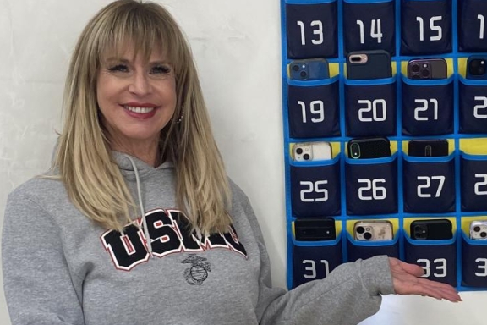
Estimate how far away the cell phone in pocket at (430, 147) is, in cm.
141.2
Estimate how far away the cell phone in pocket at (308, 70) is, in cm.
140.3
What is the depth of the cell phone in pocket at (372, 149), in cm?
141.1
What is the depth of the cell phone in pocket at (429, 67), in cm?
139.4
